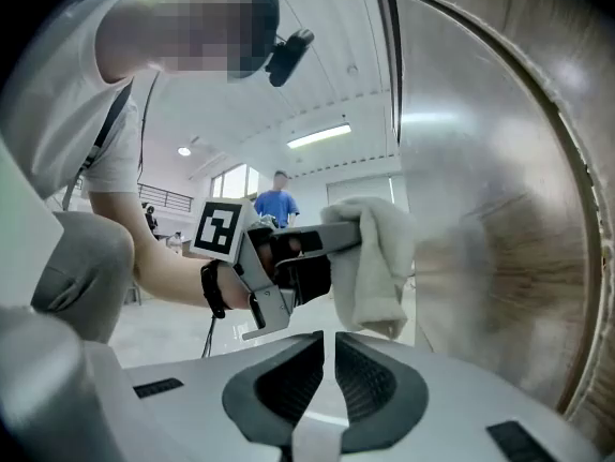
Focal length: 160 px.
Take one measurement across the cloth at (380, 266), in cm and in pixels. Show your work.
True size ≈ 9.0 cm
Opposite edges: (331, 274), (412, 262)
Size in pixels = √((412 - 331)² + (274 - 262)²) = 82 px
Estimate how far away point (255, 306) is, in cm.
17.2
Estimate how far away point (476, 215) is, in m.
0.110
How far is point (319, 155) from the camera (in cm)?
390.4
